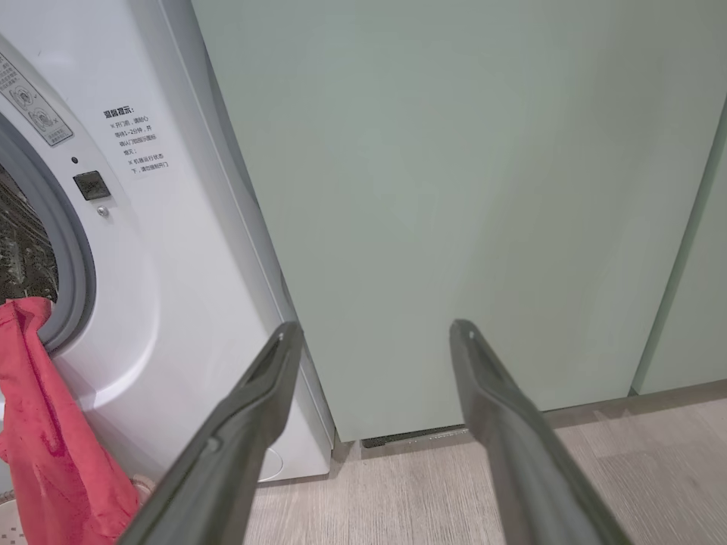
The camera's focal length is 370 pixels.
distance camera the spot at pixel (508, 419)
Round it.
In this image, the depth of the spot at pixel (508, 419) is roughly 3 inches.
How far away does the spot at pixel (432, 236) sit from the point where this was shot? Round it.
In this image, the depth of the spot at pixel (432, 236) is roughly 14 inches.
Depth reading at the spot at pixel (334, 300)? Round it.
The range from the camera to the spot at pixel (334, 300) is 16 inches.
